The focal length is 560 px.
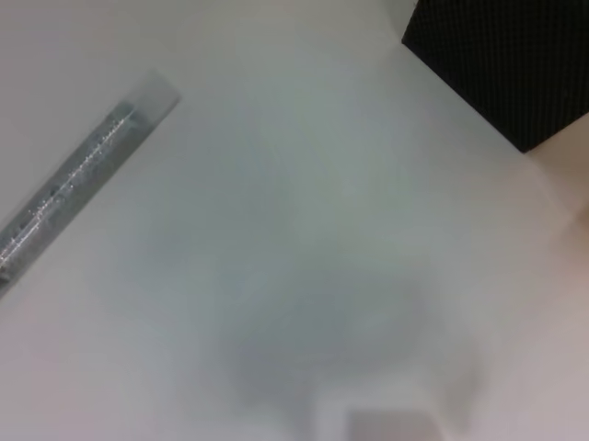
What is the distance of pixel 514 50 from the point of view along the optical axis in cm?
18.7

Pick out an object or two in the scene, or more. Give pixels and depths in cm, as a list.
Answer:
- pen holder [506, 64]: 19.6 cm

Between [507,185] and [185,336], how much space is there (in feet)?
0.47

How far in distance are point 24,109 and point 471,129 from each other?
182mm

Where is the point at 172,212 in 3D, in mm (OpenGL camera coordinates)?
(-51, 4, -222)

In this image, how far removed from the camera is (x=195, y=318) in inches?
8.49

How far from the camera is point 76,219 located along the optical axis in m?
0.22

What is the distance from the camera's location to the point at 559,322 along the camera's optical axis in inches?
8.72

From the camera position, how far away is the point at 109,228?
8.65 inches

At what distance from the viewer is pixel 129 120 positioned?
22.0 centimetres

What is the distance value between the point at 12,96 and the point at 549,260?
0.740ft

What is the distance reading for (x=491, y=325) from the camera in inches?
8.66

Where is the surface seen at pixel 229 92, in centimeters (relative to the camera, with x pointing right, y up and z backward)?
(-2.9, 5.4, -23.1)

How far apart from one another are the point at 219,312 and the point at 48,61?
12.4 centimetres

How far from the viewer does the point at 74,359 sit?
0.21m
